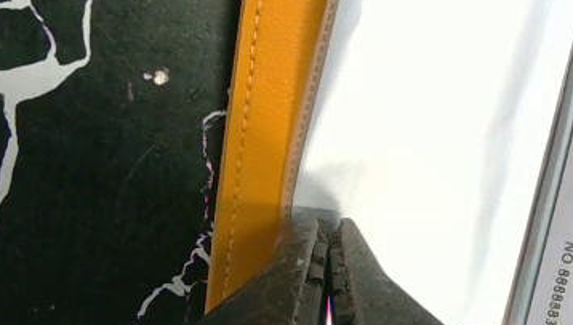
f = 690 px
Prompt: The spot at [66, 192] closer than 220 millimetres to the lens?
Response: Yes

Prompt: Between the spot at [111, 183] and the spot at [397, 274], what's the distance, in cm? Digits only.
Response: 6.6

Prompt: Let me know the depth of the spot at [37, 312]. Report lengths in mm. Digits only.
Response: 143

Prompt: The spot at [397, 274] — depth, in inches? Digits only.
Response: 6.2

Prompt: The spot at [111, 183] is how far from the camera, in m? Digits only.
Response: 0.138

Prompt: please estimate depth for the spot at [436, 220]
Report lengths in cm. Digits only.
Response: 15.4

